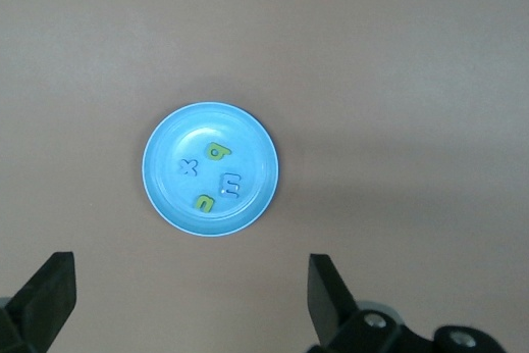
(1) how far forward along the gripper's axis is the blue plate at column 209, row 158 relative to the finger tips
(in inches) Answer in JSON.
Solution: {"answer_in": 17.0}
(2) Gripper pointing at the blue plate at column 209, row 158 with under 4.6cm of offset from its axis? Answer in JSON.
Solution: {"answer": true}
